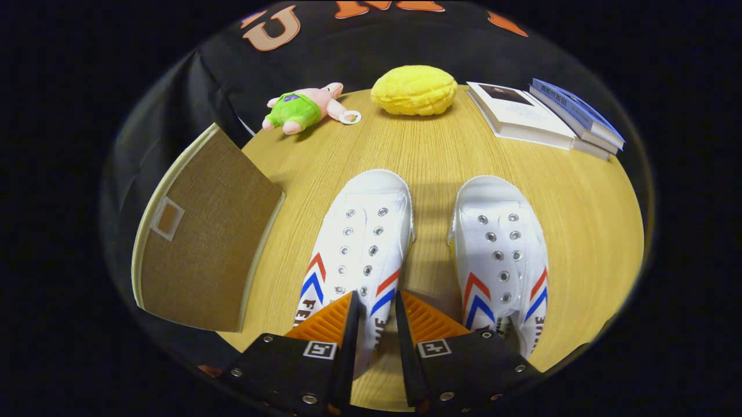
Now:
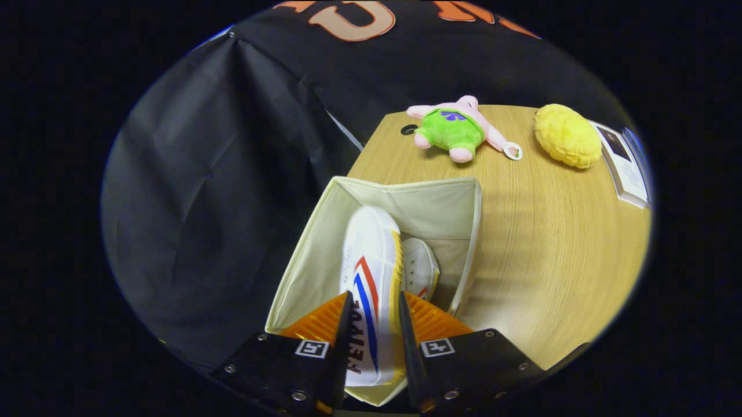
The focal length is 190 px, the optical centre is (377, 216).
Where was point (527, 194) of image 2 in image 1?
[347, 149]
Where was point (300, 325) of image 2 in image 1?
on the gripper
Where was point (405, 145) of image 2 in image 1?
[271, 134]
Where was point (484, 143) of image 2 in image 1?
[327, 117]
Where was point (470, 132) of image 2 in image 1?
[300, 107]
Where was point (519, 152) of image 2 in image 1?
[357, 117]
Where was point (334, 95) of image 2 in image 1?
[243, 98]
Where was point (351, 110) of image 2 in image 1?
[256, 112]
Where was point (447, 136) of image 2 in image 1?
[283, 115]
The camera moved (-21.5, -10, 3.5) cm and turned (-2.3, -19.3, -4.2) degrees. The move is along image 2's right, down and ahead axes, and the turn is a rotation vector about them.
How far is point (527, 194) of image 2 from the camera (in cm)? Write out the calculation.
Match in image 1: (347, 149)
Lens distortion: too large to triangulate
Depth ≈ 27.1 cm
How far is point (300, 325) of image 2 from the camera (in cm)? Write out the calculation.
Match in image 1: it moves with the camera, so can't triangulate
Depth ≈ 8.7 cm
